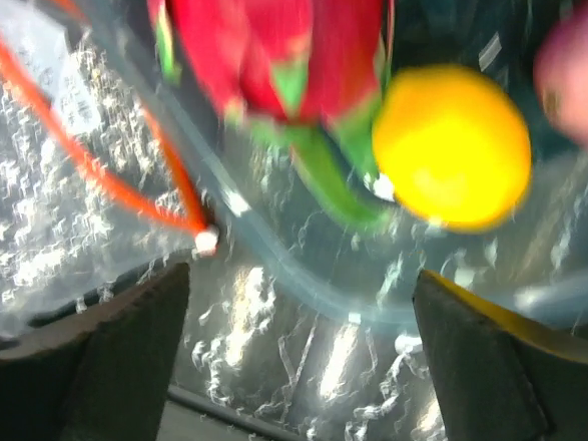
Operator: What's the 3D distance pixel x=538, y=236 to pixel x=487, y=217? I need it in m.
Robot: 0.085 meters
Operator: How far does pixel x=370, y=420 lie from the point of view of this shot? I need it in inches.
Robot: 14.8 inches
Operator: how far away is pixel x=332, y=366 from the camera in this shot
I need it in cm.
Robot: 35.3 centimeters
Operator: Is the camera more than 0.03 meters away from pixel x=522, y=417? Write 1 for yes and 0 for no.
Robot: 1
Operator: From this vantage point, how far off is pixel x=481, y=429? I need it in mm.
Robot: 92 millimeters
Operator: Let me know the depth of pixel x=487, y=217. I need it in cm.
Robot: 18.1 centimeters
